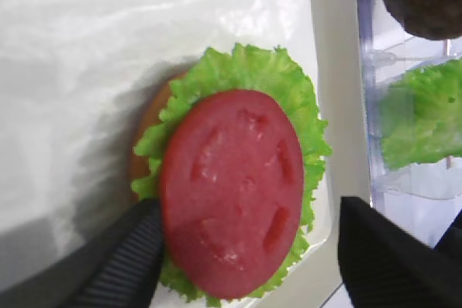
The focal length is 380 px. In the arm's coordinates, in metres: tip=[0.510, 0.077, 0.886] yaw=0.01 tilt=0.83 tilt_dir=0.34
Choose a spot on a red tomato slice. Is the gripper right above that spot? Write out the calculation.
Red tomato slice: at (231, 188)
Spot straight below the gripper: (198, 206)
Gap right in the picture ≈ 0.017 m
Gap up in the picture ≈ 0.004 m
Picture right, in the arm's axes = (cos(yaw), sin(yaw)) = (cos(0.01), sin(0.01)) = (1.000, 0.010)
Picture up, in the arm's axes = (-sin(yaw), cos(yaw)) = (-0.010, 1.000)
Move = gap right × picture right + gap up × picture up = 0.017 × (1.000, 0.010) + 0.004 × (-0.010, 1.000) = (0.017, 0.004) m
Goal = tip + move = (0.510, 0.077) + (0.017, 0.004) = (0.527, 0.081) m
Distance to move = √(0.017² + 0.004²) = 0.017 m
Lined up (within 0.02 m)? 0.017 < 0.02, so yes
